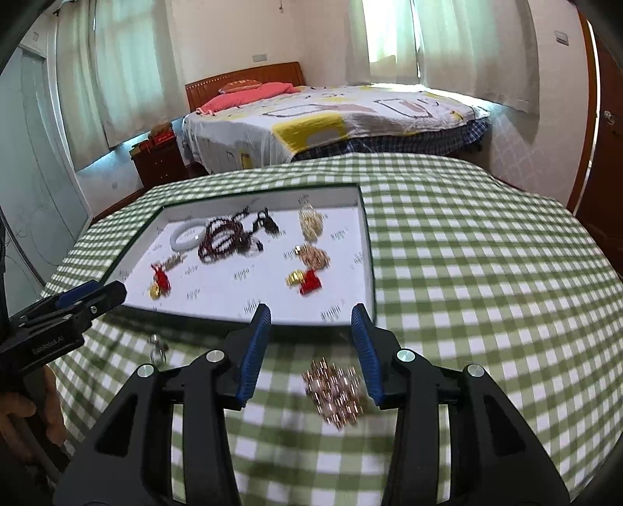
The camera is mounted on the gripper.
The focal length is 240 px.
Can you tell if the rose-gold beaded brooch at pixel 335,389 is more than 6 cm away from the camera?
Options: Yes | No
Yes
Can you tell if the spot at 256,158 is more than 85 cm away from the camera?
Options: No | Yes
No
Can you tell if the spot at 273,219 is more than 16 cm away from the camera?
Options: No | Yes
Yes
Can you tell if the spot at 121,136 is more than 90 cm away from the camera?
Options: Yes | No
Yes
